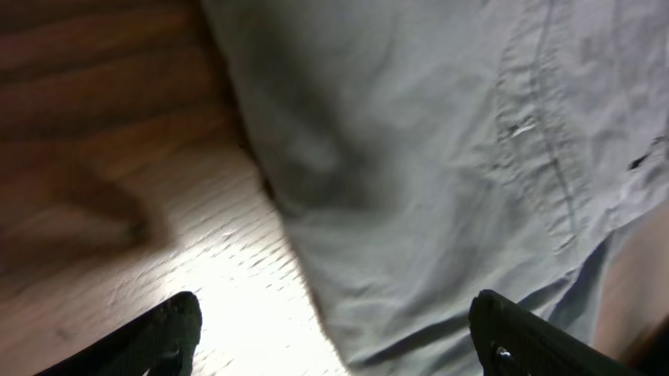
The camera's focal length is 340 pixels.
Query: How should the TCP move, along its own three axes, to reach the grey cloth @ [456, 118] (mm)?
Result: right 55 mm, up 33 mm, forward 82 mm
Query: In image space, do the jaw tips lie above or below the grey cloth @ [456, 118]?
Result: below
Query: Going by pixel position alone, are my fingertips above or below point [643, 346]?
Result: above
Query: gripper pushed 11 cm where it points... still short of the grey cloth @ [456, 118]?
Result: no
